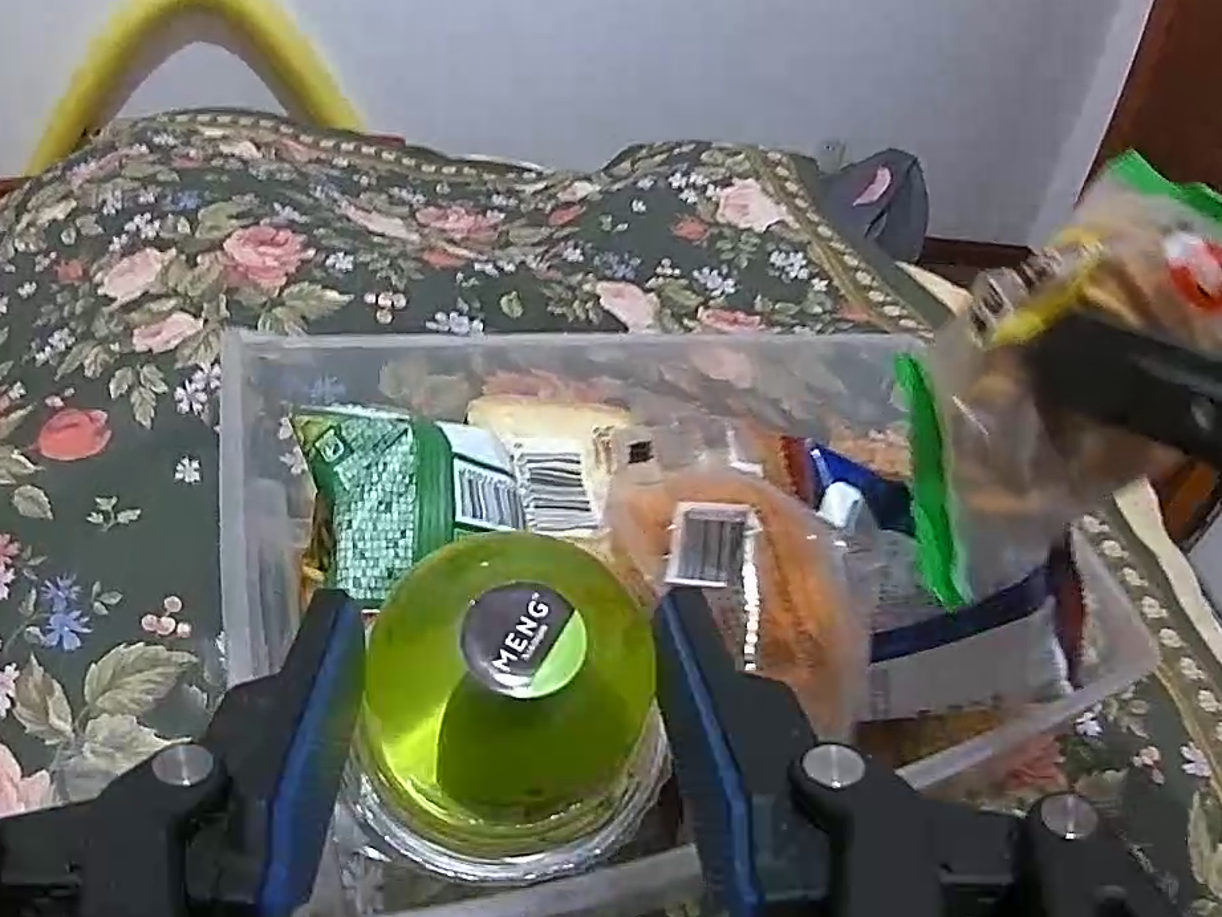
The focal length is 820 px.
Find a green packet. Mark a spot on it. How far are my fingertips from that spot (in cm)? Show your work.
Where the fingertips would meet: pixel (512, 616), depth ≈ 13.1 cm
Green packet: pixel (404, 487), depth ≈ 16.9 cm
Forward = object depth - fingertip depth = 16.9 - 13.1 = 3.8 cm
Right of the fingertips ≈ -2.3 cm
Down from the fingertips ≈ -1.7 cm
Total distance = √(forward² + right² + down²) = √(3.8² + (-2.3)² + (-1.7)²) = 4.8 cm
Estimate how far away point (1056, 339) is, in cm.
12.8
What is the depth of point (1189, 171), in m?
1.402
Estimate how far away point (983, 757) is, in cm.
15.5
